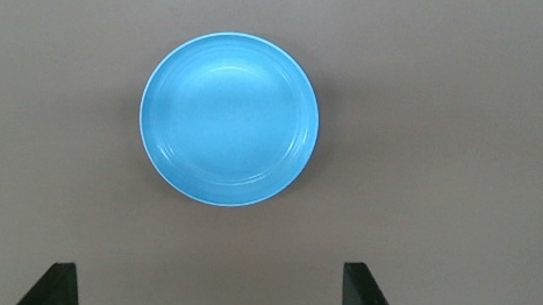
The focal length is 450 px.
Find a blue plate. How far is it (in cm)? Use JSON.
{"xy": [229, 111], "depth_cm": 52.0}
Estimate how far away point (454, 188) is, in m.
0.536
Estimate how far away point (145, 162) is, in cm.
53.7
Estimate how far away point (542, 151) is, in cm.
52.6
